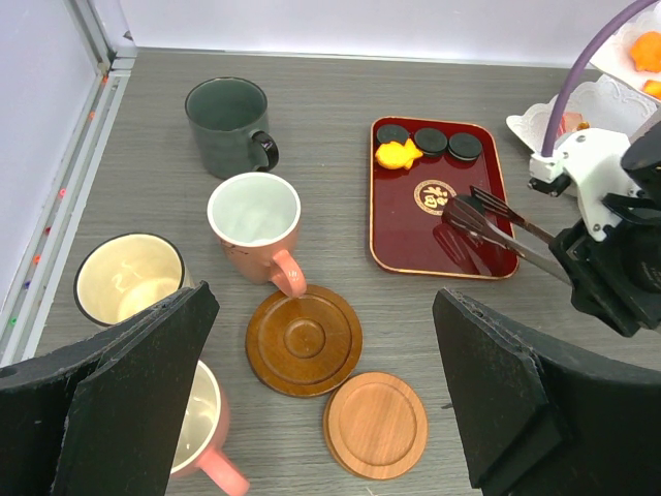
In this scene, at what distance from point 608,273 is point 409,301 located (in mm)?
186

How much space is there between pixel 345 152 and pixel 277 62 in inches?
8.34

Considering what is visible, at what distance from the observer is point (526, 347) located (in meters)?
0.089

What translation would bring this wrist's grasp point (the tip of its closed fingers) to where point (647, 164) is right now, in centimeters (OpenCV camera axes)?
(17.2, -6.4, 6.6)

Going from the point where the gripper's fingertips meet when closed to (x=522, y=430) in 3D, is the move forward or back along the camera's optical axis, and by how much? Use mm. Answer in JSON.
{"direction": "back", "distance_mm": 64}

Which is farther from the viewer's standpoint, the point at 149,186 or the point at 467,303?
the point at 149,186

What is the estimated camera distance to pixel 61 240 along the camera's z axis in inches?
18.43

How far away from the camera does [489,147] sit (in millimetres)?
544

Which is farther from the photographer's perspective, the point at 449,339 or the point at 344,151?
the point at 344,151

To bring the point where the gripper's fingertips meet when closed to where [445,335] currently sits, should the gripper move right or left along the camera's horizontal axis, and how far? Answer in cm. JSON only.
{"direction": "right", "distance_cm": 4.2}

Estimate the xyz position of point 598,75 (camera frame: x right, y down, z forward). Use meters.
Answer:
(0.445, -0.290, 0.667)

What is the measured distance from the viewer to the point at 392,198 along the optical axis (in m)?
0.499

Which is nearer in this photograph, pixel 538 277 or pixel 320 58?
pixel 538 277

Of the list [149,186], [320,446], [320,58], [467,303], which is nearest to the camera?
[467,303]

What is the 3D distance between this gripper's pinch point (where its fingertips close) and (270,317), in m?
0.253

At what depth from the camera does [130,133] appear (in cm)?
53.0

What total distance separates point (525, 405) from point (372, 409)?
0.297 m

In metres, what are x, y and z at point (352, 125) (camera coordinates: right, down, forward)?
(0.029, -0.174, 0.565)

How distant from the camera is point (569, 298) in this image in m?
0.447

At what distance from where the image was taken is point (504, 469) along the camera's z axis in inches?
3.70

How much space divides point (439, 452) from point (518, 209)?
1.012ft

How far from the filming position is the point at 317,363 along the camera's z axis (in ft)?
1.227

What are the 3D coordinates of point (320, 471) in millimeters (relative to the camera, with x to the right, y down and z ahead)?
(-9, 189, 345)

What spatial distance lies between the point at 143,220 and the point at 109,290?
124 mm

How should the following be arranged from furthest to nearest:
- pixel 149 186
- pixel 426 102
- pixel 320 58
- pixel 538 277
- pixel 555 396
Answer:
pixel 320 58 > pixel 426 102 > pixel 149 186 > pixel 538 277 > pixel 555 396

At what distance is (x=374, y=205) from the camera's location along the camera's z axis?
0.492m

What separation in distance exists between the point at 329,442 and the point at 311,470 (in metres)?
0.028
